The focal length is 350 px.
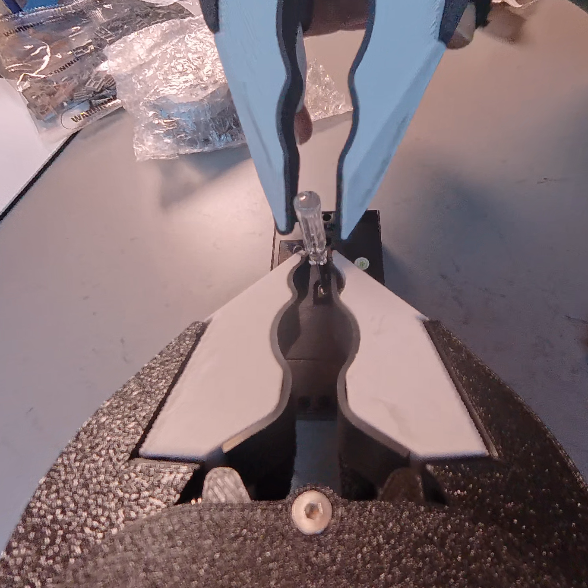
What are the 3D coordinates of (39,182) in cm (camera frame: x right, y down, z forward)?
(-17.7, -7.9, 26.1)

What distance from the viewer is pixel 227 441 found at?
2.65 inches

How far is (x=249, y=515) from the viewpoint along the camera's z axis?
0.052 m

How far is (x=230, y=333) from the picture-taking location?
94 mm

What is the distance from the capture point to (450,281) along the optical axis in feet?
0.606

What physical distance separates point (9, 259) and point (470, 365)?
269mm

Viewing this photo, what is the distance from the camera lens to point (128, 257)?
0.221 meters

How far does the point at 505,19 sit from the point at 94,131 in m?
0.352

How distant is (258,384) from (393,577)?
0.044 metres

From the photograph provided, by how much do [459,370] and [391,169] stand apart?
0.181 metres

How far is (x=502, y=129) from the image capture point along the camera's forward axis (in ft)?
0.752

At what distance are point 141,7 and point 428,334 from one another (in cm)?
38.2

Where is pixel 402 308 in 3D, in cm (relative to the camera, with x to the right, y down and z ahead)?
(3.2, 0.4, 10.0)

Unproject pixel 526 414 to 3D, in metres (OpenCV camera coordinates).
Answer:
(0.048, 0.025, 0.068)

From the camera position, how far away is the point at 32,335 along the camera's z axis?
0.205 m

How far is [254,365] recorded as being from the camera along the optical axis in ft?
0.275

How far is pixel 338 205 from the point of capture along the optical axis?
0.387 ft
